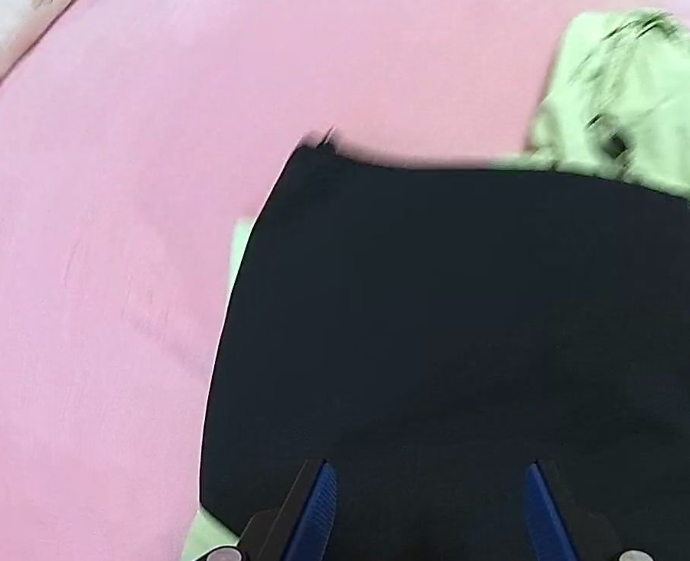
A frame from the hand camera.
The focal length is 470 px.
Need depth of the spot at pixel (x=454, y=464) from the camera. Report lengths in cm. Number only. 21.7
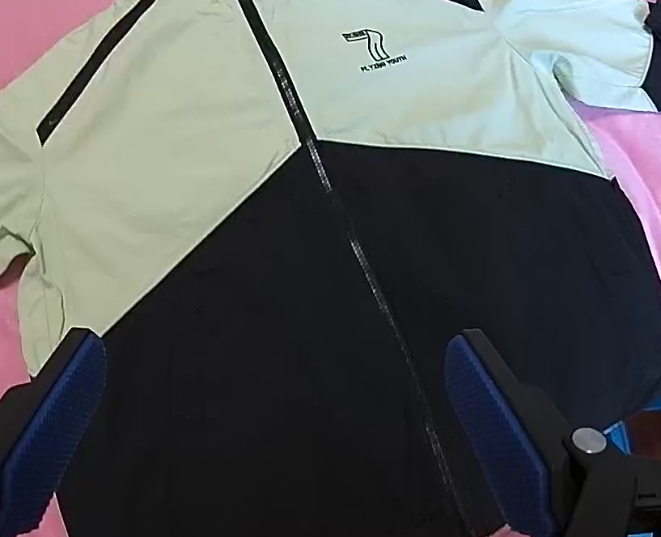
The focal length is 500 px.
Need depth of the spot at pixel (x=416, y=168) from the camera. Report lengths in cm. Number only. 40.3
